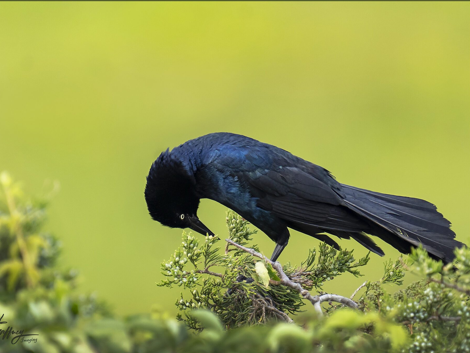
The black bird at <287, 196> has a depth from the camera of 77.1 cm.
